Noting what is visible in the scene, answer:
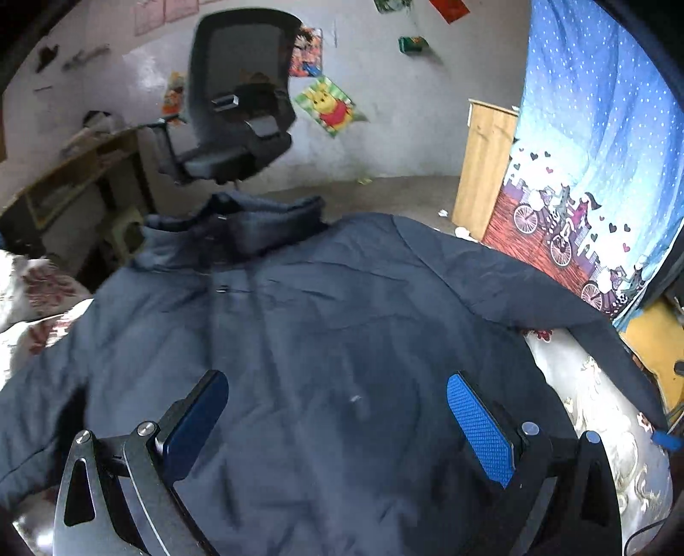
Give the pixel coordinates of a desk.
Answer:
[73, 171]

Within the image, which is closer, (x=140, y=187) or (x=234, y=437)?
(x=234, y=437)

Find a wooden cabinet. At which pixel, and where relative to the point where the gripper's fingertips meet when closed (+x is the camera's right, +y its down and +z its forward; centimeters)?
[483, 167], offset (69.6, -66.1, 88.1)

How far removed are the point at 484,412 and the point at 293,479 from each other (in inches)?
5.71

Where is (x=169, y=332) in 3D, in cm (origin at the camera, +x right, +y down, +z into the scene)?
(-18.1, 3.6, 23.9)

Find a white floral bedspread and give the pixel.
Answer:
(599, 385)

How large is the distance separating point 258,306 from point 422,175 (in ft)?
6.783

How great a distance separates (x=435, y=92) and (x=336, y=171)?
101.2 cm

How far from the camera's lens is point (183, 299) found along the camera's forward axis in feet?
0.895

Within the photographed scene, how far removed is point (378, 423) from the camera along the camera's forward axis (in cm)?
18.0

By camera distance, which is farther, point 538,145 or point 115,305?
point 538,145

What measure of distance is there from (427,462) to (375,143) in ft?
6.286

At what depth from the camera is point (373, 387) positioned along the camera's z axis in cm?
20.1

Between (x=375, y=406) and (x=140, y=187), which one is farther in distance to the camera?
(x=140, y=187)

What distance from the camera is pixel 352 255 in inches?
12.38

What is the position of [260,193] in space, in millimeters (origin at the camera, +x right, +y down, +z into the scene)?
(-529, -710, 1647)

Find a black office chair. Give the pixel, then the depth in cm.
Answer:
(240,99), 60.4 cm

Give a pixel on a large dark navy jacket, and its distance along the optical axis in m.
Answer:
[325, 325], 0.246 m

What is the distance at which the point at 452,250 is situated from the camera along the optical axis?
27.5cm

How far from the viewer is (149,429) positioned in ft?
0.202

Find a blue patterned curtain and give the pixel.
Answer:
(599, 150)

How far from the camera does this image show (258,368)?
219 mm

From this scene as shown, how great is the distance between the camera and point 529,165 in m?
0.608
